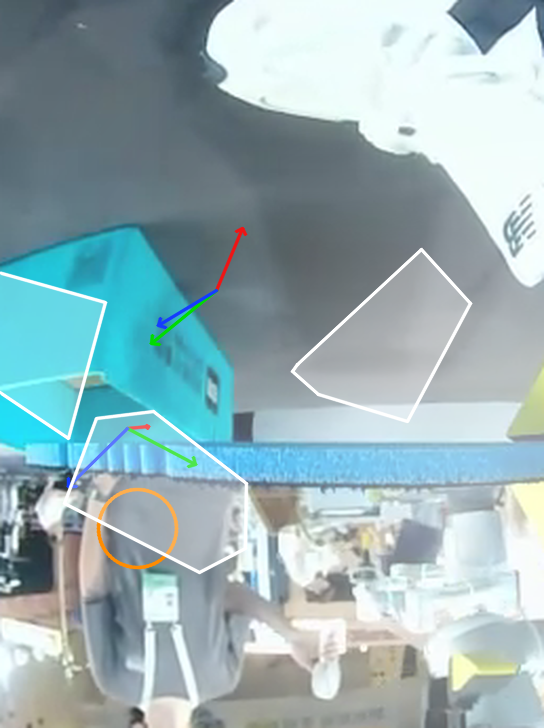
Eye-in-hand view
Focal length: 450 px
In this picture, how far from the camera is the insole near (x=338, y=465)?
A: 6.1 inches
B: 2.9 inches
B
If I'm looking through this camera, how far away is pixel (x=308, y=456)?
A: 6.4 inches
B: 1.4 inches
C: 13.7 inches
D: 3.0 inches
D
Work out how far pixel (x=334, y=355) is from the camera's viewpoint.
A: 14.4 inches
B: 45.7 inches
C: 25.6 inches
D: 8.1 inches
C
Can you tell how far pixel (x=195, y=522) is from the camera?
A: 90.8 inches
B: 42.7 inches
B
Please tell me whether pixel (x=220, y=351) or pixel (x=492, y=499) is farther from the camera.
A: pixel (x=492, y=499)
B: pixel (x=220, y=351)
A
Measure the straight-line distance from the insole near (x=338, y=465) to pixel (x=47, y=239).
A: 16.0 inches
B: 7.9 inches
A
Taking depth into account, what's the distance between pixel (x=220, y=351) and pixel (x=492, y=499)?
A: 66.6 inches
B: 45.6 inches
A
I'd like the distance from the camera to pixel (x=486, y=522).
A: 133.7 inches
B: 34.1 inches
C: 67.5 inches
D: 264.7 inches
C
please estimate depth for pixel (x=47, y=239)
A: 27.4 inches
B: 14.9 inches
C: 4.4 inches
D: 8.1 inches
B
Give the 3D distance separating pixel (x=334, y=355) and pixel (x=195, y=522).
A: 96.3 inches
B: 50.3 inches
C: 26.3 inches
C
